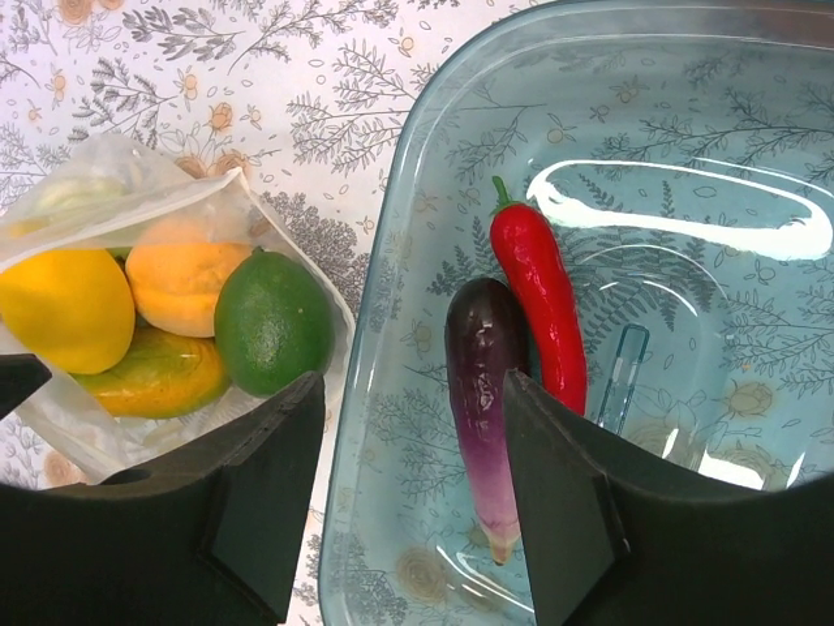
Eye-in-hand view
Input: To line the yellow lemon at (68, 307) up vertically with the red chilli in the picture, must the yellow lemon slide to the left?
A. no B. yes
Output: A
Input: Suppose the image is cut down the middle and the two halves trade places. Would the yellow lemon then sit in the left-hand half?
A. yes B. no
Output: B
